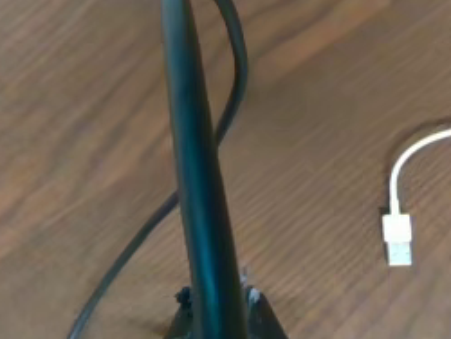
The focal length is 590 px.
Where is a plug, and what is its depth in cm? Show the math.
Location: (395, 220)
Endpoints: (397, 213), (397, 265)
Apparent span = 265 - 213 = 52 px
Actual span ≈ 2.7 cm
Depth = focal length * actual span / apparent span = 590 * 2.7 / 52 = 30.6 cm
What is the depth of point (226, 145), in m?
0.34
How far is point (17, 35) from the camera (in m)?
0.38
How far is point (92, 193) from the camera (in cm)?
33.7
